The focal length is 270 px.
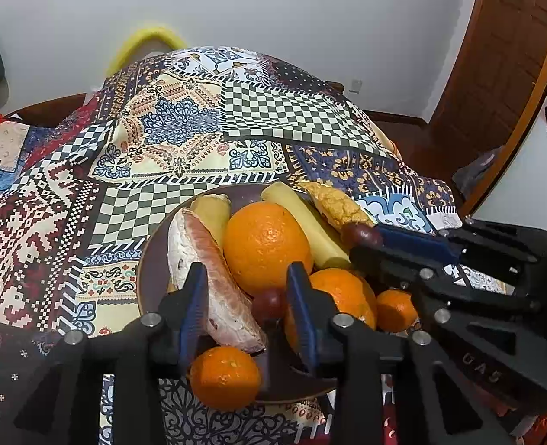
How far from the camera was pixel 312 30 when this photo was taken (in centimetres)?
117.0

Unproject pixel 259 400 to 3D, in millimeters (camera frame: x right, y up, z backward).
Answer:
(-5, -104, -130)

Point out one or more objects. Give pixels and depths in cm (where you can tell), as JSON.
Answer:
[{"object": "patchwork cloth", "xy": [178, 130], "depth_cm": 33.9}, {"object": "banana", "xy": [302, 222]}, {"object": "small mandarin", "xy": [226, 375], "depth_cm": 11.3}, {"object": "pomelo wedge", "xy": [211, 274]}, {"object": "dark plate", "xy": [149, 270], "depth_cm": 17.7}, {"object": "dark red grape", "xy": [269, 303], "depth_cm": 14.5}]

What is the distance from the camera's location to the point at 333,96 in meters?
0.521

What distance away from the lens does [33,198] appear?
18.4 centimetres

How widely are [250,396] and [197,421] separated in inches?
1.91

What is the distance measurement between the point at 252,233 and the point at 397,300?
10.7cm

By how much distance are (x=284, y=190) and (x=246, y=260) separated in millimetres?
90

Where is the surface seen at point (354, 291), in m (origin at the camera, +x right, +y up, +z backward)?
(0.046, -0.039, -0.143)

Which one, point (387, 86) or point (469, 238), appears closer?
point (469, 238)

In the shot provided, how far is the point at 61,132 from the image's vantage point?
347 mm

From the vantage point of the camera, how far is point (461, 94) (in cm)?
147.6

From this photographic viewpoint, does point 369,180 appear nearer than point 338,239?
No

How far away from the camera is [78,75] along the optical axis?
0.917m

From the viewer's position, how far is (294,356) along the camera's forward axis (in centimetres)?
16.4

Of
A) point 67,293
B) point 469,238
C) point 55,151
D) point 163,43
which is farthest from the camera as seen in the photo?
point 163,43

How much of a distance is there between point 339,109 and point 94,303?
1.718ft

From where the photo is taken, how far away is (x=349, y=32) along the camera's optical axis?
1.217 m
